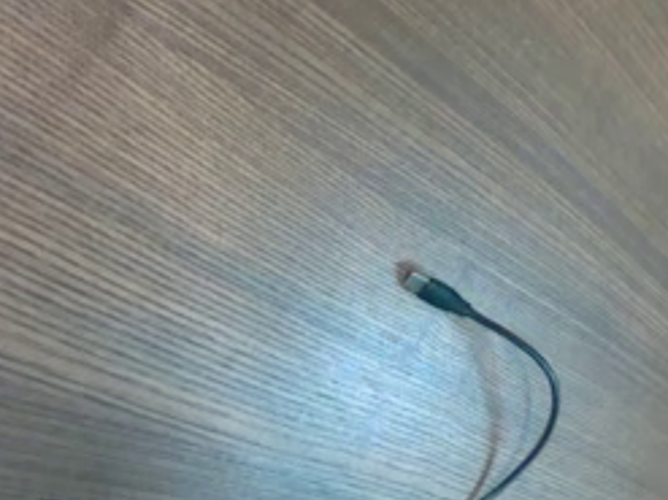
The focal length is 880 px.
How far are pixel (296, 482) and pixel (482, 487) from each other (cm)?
10.8

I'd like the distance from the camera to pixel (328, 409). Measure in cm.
32.8

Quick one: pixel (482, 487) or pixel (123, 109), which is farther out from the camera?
pixel (482, 487)

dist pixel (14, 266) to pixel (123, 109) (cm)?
5.0

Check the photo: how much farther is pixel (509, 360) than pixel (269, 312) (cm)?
8.3

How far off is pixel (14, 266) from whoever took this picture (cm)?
25.1

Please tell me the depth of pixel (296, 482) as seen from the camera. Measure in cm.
32.8

